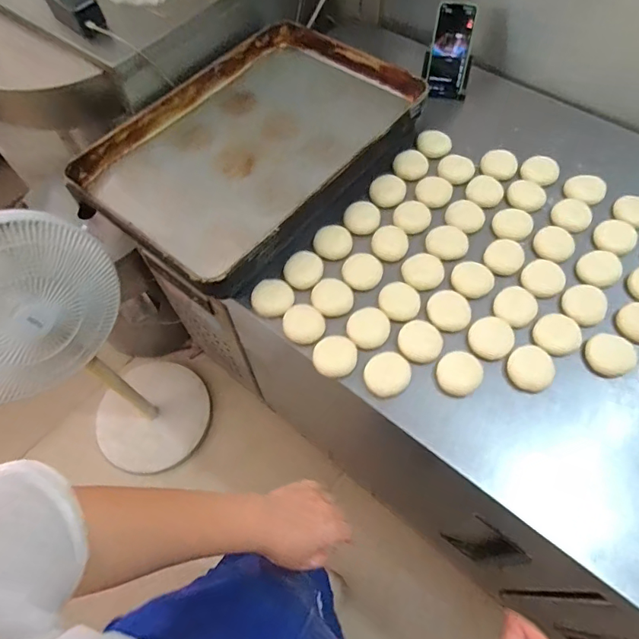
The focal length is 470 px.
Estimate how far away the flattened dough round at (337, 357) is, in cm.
71.2
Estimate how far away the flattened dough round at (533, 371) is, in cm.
68.5
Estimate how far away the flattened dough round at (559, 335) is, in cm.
70.7
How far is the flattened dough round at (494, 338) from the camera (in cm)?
71.4
